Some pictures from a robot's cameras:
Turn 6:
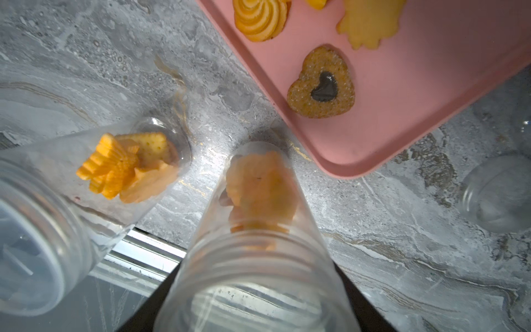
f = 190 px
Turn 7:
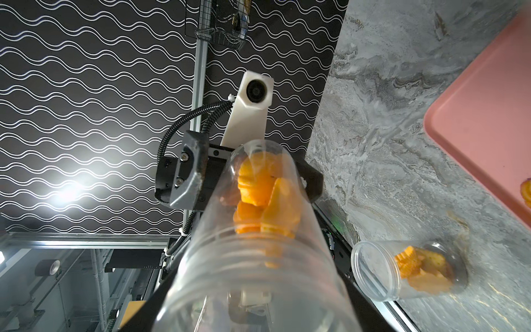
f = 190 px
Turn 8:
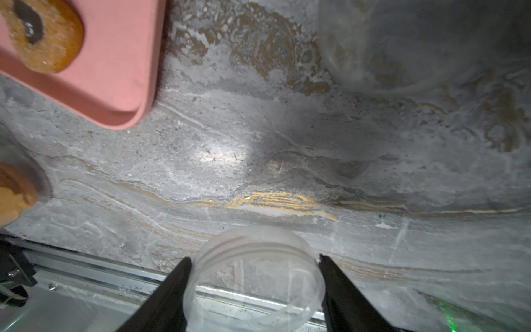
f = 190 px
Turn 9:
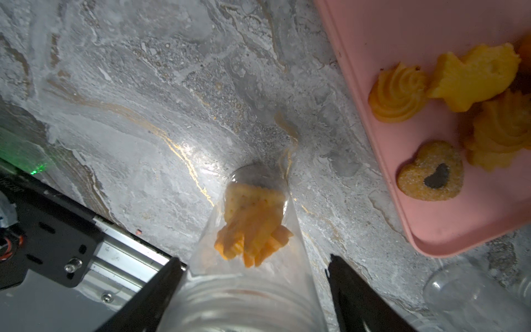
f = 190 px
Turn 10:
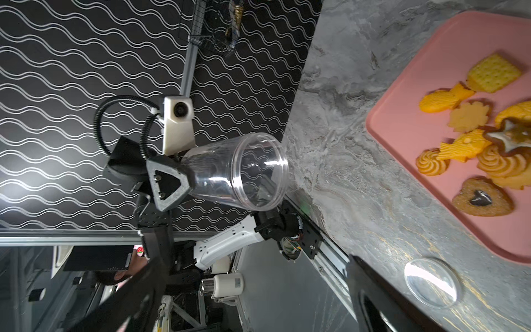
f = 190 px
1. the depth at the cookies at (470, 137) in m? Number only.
0.263
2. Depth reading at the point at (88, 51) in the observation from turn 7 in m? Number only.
0.482
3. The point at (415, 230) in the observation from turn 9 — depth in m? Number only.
0.178
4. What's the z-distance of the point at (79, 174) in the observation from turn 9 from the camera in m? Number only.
0.168
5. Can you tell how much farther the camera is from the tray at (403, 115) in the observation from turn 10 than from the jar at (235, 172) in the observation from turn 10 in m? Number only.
0.207
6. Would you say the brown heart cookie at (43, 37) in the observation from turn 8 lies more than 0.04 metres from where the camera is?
yes
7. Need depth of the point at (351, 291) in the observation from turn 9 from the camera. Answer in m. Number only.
0.075
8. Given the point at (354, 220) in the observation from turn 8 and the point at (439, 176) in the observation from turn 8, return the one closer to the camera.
point at (439, 176) in the observation from turn 8
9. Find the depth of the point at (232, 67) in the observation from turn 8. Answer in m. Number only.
0.103
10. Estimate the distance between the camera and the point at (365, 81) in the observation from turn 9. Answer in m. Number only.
0.142
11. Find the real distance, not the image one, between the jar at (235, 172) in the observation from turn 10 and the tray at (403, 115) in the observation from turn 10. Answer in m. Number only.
0.378
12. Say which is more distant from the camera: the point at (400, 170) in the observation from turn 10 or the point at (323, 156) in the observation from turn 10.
point at (323, 156) in the observation from turn 10
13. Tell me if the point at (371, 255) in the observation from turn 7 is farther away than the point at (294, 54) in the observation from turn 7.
no
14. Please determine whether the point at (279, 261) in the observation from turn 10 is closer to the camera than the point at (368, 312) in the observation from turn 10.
no
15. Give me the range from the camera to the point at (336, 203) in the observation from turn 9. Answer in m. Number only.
0.174
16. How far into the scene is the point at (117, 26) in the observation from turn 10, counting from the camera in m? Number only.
0.510
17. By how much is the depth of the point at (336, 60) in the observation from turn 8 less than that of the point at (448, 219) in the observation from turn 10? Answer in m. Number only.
0.195
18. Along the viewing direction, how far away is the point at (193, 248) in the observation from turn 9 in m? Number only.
0.188
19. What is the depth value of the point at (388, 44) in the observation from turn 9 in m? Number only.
0.135
